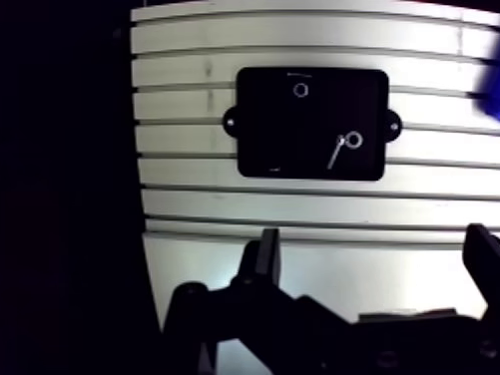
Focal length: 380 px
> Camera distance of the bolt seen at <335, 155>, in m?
0.514 meters
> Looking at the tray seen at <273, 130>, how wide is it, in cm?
15.1 centimeters
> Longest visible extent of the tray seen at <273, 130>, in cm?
24.4 centimeters
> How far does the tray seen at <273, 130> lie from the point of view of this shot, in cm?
50.8 centimeters
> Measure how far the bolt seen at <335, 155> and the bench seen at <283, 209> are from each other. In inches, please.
4.4 inches
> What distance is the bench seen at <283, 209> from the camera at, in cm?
55.5 centimeters
